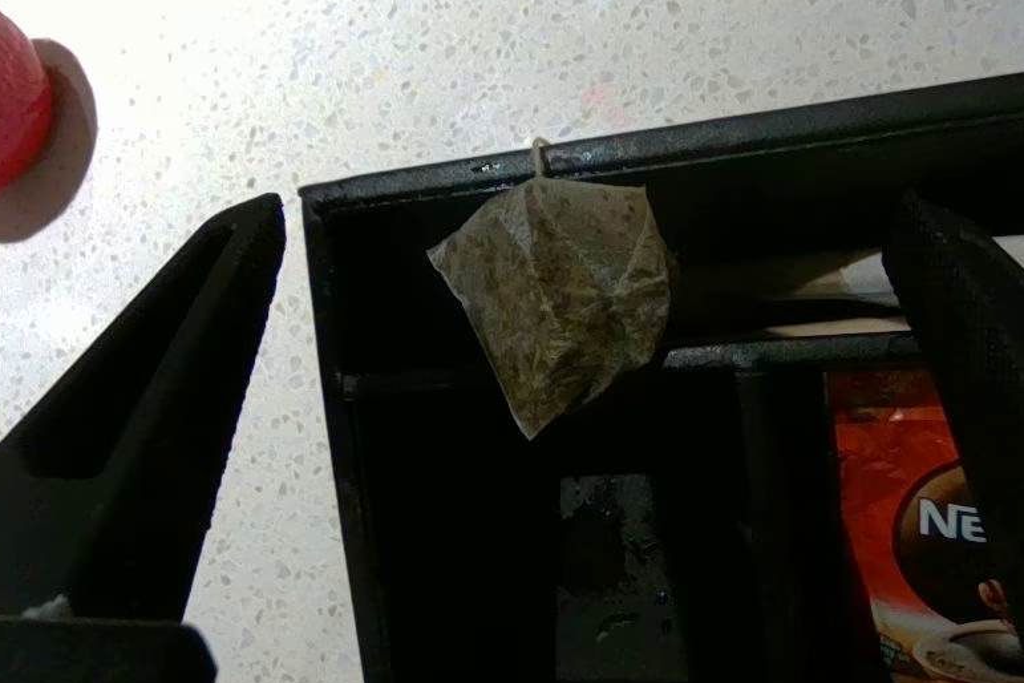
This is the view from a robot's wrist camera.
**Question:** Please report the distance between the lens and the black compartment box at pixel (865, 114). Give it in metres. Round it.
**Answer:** 0.13 metres

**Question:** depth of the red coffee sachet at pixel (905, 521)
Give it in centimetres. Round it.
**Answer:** 16 centimetres

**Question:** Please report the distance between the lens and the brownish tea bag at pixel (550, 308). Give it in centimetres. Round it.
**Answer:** 14 centimetres

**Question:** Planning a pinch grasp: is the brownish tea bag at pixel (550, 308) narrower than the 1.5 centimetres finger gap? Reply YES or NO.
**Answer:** NO

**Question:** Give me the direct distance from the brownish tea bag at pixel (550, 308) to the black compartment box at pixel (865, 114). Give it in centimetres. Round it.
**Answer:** 6 centimetres

